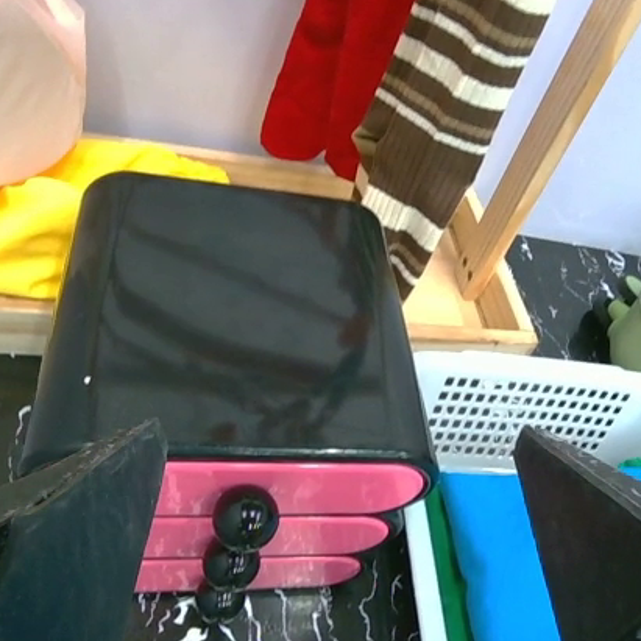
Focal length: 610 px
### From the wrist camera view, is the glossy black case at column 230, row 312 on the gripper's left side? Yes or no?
yes

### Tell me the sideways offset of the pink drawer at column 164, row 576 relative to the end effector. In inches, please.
left by 4.3 inches

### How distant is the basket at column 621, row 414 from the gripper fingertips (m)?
about 0.417 meters

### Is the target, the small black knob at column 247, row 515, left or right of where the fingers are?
left

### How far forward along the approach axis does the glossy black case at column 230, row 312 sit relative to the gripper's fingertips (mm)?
about 136 millimeters

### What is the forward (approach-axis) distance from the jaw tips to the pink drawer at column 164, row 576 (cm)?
about 5.2 centimeters

